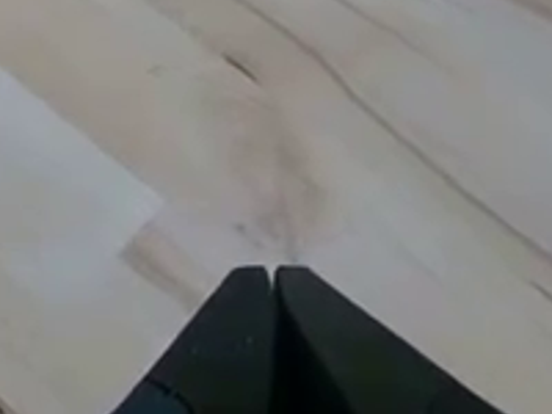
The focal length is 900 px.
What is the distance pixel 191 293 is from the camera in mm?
248

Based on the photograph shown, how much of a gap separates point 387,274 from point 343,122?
4.6cm

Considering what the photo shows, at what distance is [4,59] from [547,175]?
16.5cm

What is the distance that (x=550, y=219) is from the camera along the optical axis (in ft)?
0.82

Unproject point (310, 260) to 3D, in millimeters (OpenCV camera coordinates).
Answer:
(9, 14, 250)

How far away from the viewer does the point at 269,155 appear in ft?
0.85

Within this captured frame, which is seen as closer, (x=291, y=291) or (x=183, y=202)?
(x=291, y=291)

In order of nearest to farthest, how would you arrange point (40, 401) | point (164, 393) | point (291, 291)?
point (164, 393), point (291, 291), point (40, 401)

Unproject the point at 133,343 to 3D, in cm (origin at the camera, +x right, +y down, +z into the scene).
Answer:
(-3.9, 3.7, 24.5)

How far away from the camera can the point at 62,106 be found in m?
0.27

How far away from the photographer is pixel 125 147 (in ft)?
0.86

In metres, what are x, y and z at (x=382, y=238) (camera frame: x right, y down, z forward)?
(0.028, 0.008, 0.251)

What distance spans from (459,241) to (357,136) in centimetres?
4.1

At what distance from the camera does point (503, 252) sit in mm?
248

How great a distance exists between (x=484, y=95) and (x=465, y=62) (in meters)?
0.01

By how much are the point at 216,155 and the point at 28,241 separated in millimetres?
60

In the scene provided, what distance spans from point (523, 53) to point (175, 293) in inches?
4.77

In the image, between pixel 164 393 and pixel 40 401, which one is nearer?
pixel 164 393

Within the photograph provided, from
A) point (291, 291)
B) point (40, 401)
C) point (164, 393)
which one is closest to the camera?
point (164, 393)

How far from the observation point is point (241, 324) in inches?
3.49

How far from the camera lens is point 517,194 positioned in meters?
0.25

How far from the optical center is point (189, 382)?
0.245 ft

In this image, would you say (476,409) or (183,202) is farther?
(183,202)
